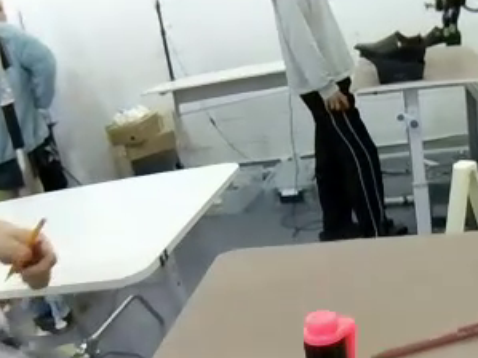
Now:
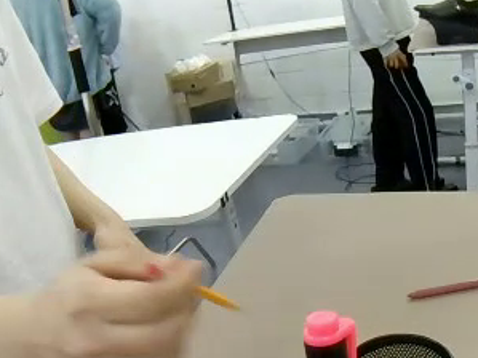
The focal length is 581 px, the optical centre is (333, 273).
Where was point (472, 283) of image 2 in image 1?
[442, 337]
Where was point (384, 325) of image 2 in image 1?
out of view
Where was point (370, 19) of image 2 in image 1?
[309, 62]
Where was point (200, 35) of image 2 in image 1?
[139, 86]
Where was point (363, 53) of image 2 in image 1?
[303, 96]
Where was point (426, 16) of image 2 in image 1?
[367, 55]
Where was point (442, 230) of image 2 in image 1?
[402, 279]
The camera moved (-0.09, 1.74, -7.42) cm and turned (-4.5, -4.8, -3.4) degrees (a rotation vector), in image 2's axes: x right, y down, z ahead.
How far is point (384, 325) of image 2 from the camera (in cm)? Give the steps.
Match in image 1: out of view, so can't triangulate
Depth by eye ≈ 62.7 cm
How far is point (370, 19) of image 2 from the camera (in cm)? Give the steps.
Match in image 1: (309, 62)
Lens distortion: too large to triangulate
Depth by eye ≈ 231.6 cm
